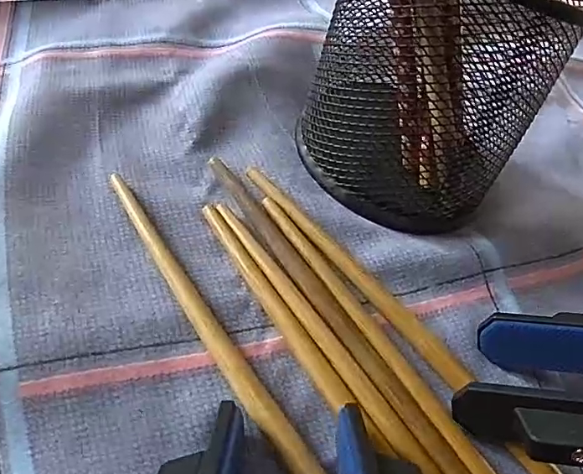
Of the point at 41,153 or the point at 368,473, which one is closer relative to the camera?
the point at 368,473

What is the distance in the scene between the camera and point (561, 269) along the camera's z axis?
0.188m

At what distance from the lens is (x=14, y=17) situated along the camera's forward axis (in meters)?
0.218

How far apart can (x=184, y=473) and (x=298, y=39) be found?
20.6 centimetres

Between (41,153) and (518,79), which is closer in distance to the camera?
(518,79)

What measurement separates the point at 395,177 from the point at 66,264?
0.355 feet

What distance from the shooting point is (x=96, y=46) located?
0.699ft

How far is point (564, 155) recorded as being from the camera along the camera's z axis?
24.6cm

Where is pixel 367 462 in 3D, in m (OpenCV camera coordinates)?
(0.015, 0.044, 0.093)

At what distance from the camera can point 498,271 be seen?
0.586ft

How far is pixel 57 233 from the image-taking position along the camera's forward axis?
0.482 feet

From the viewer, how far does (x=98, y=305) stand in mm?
135

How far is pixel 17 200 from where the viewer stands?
0.494ft

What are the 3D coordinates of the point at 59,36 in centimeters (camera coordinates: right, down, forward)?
(-10.9, -9.7, 21.4)

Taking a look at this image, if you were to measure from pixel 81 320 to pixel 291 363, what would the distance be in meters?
0.059

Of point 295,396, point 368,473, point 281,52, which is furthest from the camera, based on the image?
point 281,52

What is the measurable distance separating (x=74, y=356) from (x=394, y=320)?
94mm
